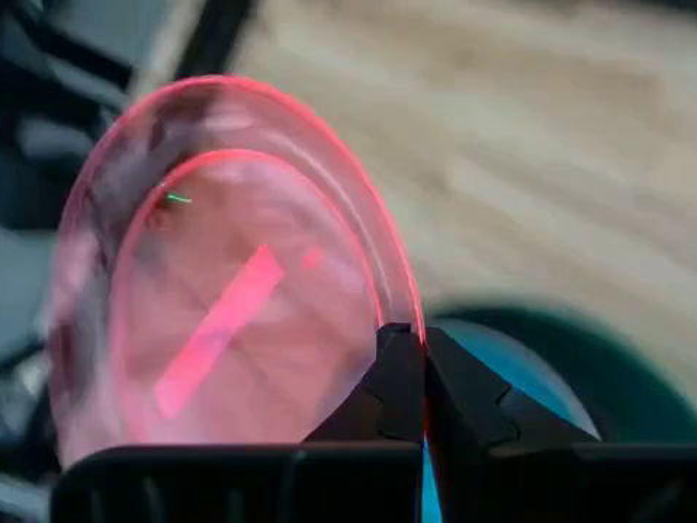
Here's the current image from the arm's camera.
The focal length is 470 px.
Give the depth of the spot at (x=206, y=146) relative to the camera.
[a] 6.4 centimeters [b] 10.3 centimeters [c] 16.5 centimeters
[c]

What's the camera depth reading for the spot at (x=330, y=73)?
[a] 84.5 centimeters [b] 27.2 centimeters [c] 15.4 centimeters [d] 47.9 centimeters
[d]

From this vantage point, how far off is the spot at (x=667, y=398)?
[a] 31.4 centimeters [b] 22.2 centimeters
[b]

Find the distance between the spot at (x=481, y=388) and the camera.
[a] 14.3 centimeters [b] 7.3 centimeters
[b]

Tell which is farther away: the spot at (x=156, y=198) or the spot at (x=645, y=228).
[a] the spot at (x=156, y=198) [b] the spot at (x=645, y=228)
[b]

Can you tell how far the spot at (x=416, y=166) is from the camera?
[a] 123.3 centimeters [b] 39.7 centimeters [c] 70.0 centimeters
[b]

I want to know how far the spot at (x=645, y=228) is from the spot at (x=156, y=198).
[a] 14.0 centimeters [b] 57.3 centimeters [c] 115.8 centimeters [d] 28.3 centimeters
[d]

